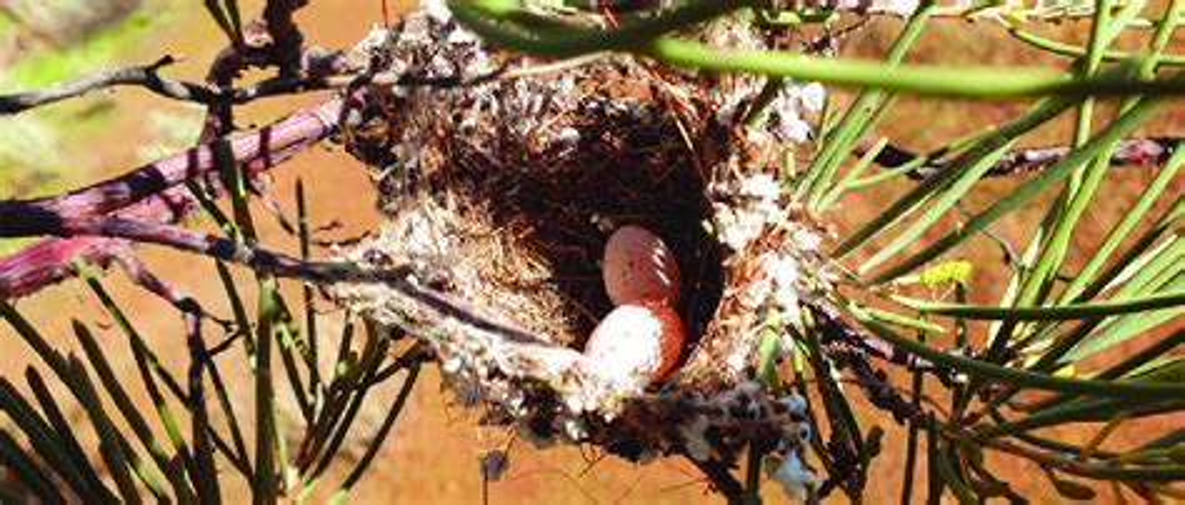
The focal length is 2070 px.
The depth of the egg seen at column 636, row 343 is 35.5 centimeters.
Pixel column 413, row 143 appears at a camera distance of 35.0 centimeters.
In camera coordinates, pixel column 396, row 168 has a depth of 35.2 centimeters.
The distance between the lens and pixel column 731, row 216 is 32.4 centimeters.
